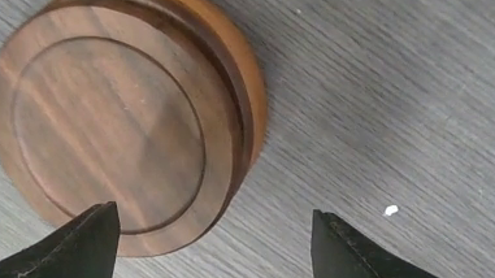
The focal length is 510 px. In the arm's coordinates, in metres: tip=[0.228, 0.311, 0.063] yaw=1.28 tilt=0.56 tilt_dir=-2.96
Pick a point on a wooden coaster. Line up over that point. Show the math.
Wooden coaster: pixel (122, 101)
Going straight down, the gripper lands at: (225, 200)
Error right in the picture ≈ -0.033 m
Error up in the picture ≈ 0.030 m
Picture right, in the arm's axes = (cos(yaw), sin(yaw)) = (cos(1.28), sin(1.28)) = (0.287, 0.958)
Picture up, in the arm's axes = (-sin(yaw), cos(yaw)) = (-0.958, 0.287)
Move = error right * picture right + error up * picture up = -0.033 * (0.287, 0.958) + 0.030 * (-0.958, 0.287) = (-0.038, -0.023) m
Target = tip + move = (0.228, 0.311) + (-0.038, -0.023) = (0.190, 0.288) m
Distance to move = sqrt((-0.038)^2 + (-0.023)^2) = 0.044 m
Lined up to begin with (within 0.02 m)? 0.044 >= 0.02, so no
